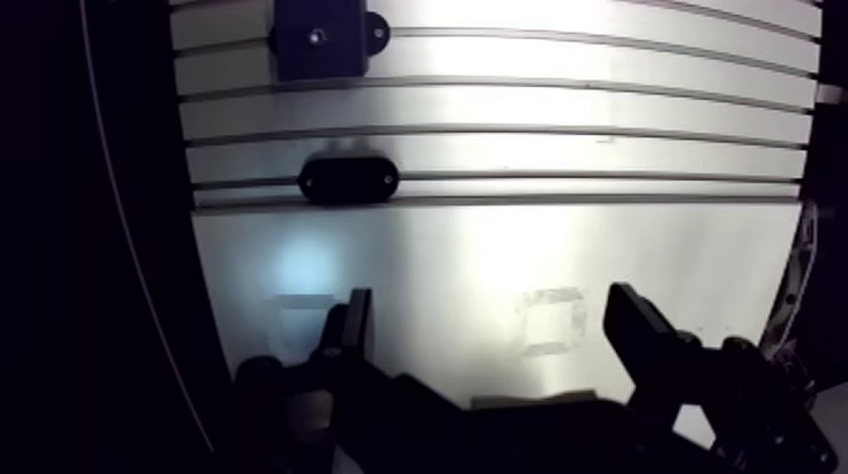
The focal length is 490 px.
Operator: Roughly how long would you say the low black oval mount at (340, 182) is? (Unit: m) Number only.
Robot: 0.104
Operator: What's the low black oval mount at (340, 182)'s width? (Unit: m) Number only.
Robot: 0.047
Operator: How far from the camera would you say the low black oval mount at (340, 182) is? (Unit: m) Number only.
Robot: 0.495
